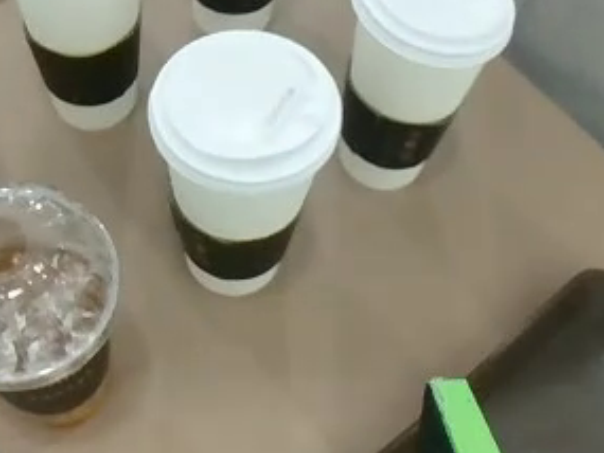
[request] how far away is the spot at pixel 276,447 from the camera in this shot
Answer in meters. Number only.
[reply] 0.434
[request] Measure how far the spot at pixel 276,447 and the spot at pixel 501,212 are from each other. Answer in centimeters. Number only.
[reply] 22.6
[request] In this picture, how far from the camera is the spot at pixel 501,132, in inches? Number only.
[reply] 22.1
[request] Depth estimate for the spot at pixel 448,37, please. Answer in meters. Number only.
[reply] 0.381
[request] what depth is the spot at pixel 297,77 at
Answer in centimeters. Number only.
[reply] 34.7
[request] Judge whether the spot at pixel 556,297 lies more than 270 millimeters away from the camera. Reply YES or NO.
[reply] YES
